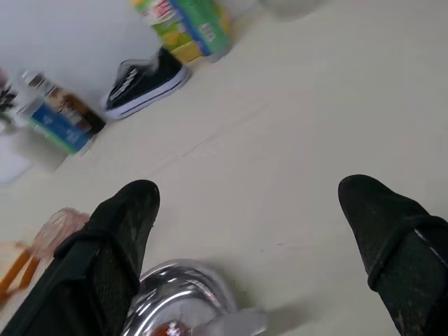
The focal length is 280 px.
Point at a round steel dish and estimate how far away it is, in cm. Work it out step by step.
Pixel: (180, 290)
Endpoints: (169, 261), (180, 321)
Size in pixels = √((180 − 169)² + (321 − 261)²) = 61 px
Real size ≈ 4.6 cm
Distance = focal length × real size ÷ size in pixels = 280 × 4.6 ÷ 61 = 21.1 cm
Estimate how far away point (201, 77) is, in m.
0.517
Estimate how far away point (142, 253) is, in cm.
8.7
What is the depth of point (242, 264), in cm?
21.6
